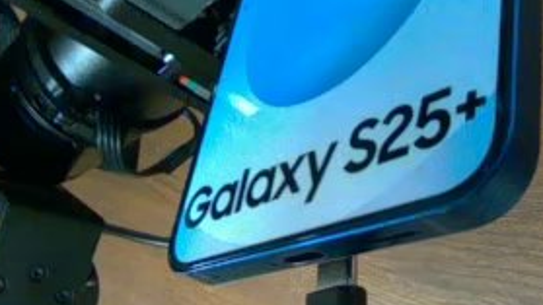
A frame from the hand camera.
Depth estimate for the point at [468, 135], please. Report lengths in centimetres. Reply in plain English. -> In this image, the depth of the point at [468, 135] is roughly 7.4 cm.
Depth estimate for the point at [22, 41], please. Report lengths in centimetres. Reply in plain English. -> In this image, the depth of the point at [22, 41] is roughly 22.9 cm.
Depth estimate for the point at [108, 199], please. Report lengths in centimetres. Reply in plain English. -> In this image, the depth of the point at [108, 199] is roughly 70.9 cm.
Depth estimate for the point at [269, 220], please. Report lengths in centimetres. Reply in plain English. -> In this image, the depth of the point at [269, 220] is roughly 10.0 cm.
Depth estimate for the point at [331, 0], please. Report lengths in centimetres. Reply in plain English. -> In this image, the depth of the point at [331, 0] is roughly 11.7 cm.
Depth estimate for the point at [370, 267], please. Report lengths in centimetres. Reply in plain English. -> In this image, the depth of the point at [370, 267] is roughly 36.0 cm.
